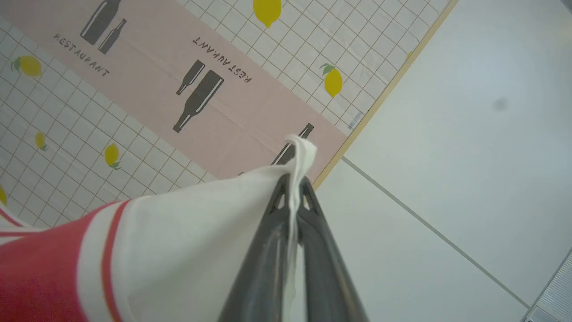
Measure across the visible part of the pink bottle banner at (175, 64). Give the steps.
Actual span ≈ 29.0 cm
Edges: (136, 118), (206, 25)
Span in the image = √((206 − 136)² + (118 − 25)²) = 116 px
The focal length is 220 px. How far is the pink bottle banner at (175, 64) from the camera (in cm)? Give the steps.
Depth = focal length × actual span ÷ span in the image = 220 × 29.0 ÷ 116 = 55.0 cm
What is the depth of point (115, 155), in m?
0.543
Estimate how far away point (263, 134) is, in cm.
57.7
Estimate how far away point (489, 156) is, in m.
0.853
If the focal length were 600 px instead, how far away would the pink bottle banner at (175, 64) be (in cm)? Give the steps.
Depth = focal length × actual span ÷ span in the image = 600 × 29.0 ÷ 116 = 150.0 cm
